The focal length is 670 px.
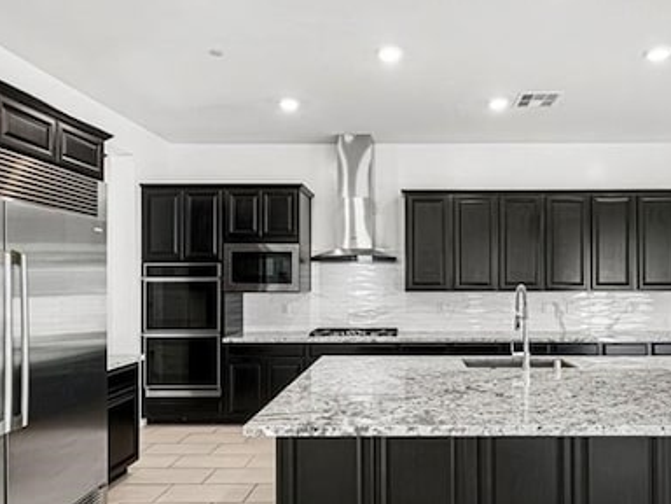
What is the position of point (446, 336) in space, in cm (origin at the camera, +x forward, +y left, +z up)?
(586, -99, -75)

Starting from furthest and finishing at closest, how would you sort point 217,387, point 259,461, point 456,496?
1. point 217,387
2. point 259,461
3. point 456,496

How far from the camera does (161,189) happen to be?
20.7 feet

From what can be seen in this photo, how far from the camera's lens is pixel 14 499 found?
308 cm

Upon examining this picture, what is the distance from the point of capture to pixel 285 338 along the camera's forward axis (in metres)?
6.05

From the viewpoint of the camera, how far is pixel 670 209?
5.97 metres

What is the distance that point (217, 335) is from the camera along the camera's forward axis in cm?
616

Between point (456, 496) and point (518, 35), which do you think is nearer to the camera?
point (456, 496)

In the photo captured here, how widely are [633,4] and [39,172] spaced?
9.92 ft

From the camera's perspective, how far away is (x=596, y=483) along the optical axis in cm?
275

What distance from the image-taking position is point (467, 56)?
4120 millimetres

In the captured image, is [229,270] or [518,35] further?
[229,270]

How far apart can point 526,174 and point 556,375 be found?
142 inches

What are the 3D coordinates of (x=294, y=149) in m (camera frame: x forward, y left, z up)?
(6.88, 0.40, 1.02)

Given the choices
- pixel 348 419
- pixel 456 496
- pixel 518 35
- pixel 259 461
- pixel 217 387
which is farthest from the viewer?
pixel 217 387

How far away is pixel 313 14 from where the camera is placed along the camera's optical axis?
3.56 metres

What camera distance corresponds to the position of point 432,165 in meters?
6.70

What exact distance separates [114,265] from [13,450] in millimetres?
3140

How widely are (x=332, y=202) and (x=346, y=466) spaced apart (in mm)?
4212

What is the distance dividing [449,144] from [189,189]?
2.55 metres

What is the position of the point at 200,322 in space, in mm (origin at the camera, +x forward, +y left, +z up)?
(6188, 1211, -647)

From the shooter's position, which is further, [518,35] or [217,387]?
[217,387]

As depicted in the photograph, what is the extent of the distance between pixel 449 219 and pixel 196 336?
2.55m
